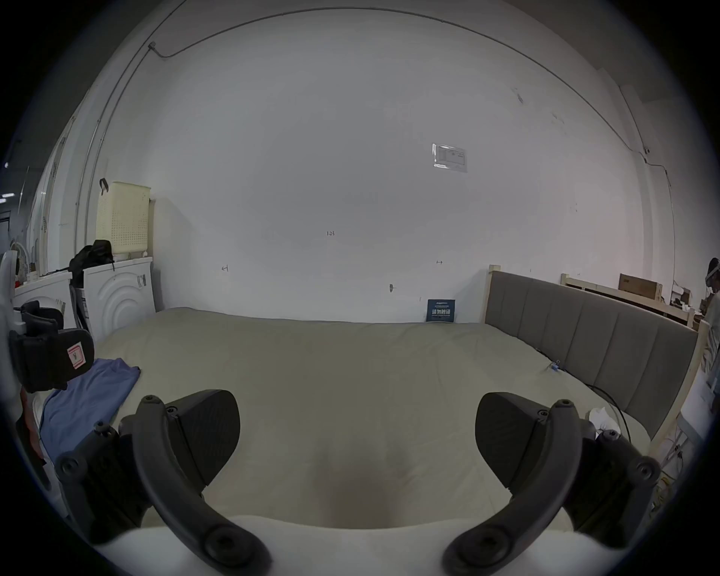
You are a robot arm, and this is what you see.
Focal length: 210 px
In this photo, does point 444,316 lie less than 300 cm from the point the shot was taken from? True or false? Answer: True.
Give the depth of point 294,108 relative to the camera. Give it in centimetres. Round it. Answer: About 91 cm.
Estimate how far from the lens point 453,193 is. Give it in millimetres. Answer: About 1061 mm from the camera.
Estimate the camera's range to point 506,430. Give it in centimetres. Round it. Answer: Looks like 6 cm.
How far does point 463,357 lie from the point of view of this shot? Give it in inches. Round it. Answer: That's 27 in.
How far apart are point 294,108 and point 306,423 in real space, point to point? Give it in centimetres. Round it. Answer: roughly 147 cm
